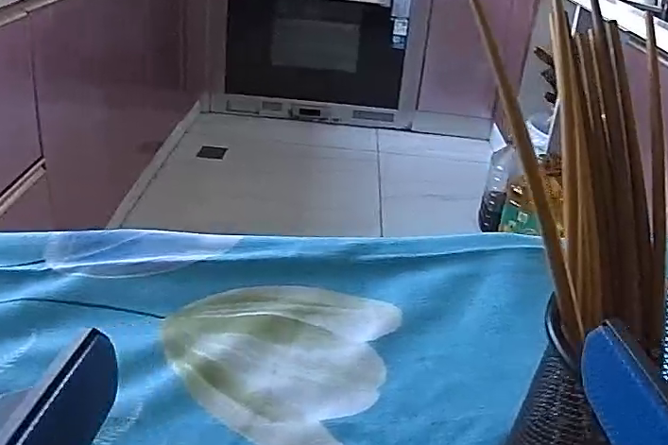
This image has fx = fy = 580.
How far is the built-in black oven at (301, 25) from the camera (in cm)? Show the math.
Real size ≈ 74.0 cm
Endpoints: (227, 18), (407, 35)
Size in pixels = √((407 - 227)² + (35 - 18)²) = 181 px
Distance = focal length · real size / size in pixels = 580 · 74.0 / 181 = 237.1 cm
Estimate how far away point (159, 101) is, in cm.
187.9
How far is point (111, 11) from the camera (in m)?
1.356
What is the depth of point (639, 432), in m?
0.086
